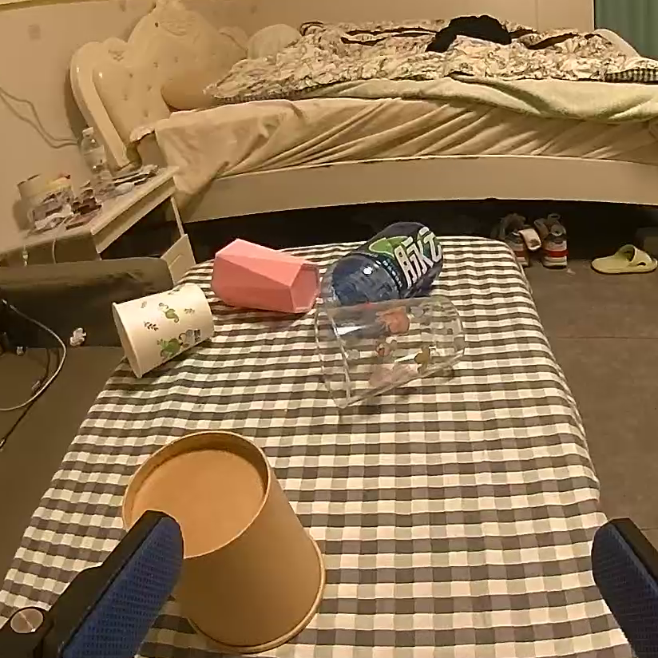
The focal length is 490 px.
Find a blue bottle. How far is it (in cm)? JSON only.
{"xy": [400, 263], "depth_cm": 41.2}
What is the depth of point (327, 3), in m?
2.153
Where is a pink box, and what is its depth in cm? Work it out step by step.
Pixel: (250, 273)
Endpoints: (255, 308), (274, 250)
Size in pixels = sqrt((274 - 255)^2 + (308 - 250)^2) = 61 px
True size: about 5.8 cm
Distance from the camera = focal length * true size / size in pixels = 490 * 5.8 / 61 = 46.6 cm
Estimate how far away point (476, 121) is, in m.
1.253
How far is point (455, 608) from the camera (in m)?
0.233
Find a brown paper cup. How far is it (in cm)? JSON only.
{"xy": [250, 587], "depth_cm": 19.7}
